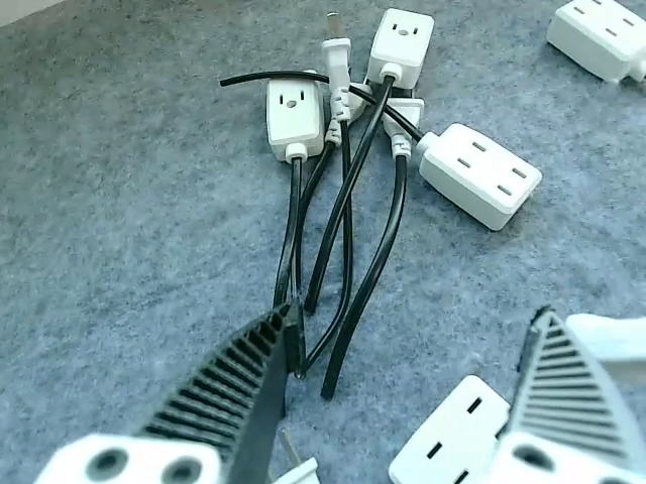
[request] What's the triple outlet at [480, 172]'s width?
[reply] about 3.3 centimetres
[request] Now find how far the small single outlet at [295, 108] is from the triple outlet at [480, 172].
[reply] about 10.4 centimetres
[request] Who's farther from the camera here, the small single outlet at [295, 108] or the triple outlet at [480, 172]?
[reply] the small single outlet
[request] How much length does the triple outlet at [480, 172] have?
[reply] about 5.5 centimetres
